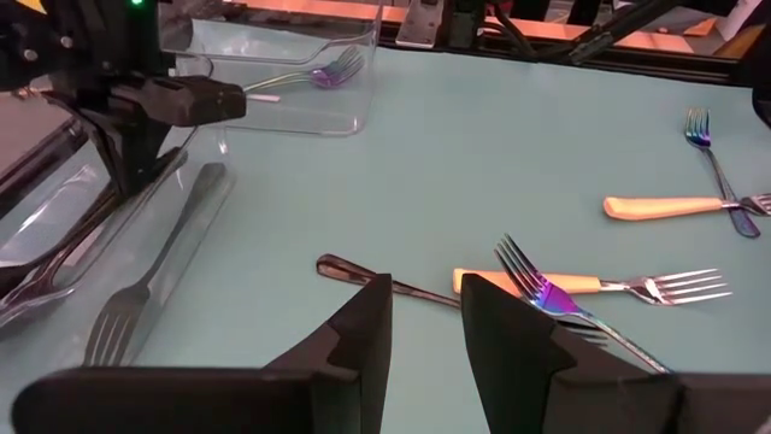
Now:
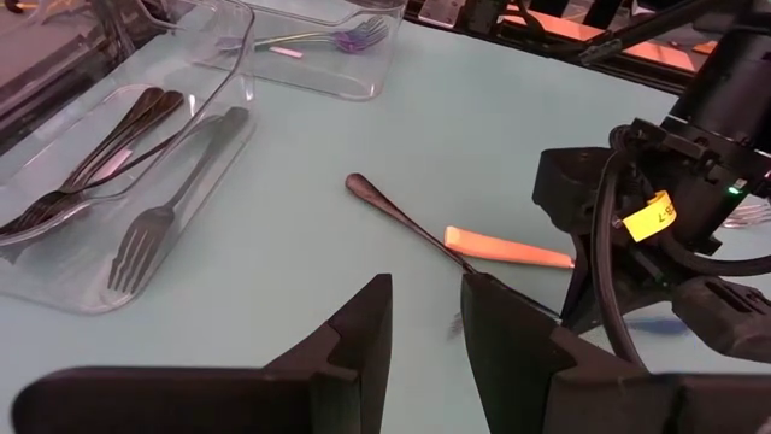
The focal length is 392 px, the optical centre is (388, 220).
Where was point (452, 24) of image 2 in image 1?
[431, 44]
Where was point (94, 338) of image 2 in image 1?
out of view
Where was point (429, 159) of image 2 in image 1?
[423, 189]
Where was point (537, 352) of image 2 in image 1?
on the gripper
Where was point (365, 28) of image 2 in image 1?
[341, 61]
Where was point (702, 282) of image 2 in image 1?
moved
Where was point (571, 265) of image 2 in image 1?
[601, 288]
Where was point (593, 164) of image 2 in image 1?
moved
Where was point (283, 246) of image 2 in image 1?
[271, 310]
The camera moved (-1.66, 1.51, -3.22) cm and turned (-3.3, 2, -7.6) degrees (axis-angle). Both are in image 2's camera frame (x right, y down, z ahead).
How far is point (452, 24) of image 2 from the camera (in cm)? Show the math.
Same point in image 1: (431, 44)
Lens distortion: small
Without the rotation = (431, 44) rotated by (3.3, -2, 7.6) degrees = (443, 24)
Shift in x = 443 - 452 = -9 px, too small to triangulate
Depth: about 54.2 cm
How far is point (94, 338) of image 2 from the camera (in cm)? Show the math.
Same point in image 1: out of view, so can't triangulate
Depth: about 25.1 cm
